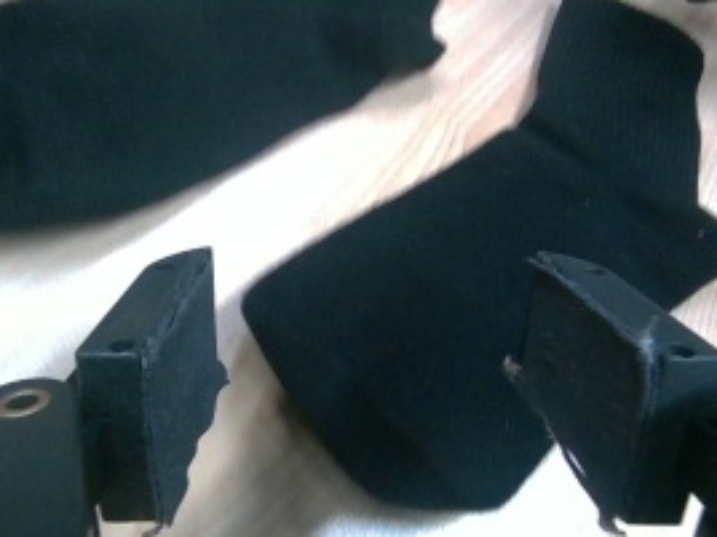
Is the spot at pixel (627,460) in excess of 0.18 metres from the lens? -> no
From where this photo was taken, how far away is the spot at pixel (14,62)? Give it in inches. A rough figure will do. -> 6 inches.
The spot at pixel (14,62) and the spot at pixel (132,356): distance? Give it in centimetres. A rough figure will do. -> Straight line: 13 centimetres.
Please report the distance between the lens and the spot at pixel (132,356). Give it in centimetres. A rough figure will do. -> The depth is 7 centimetres.
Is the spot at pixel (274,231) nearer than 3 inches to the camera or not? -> no
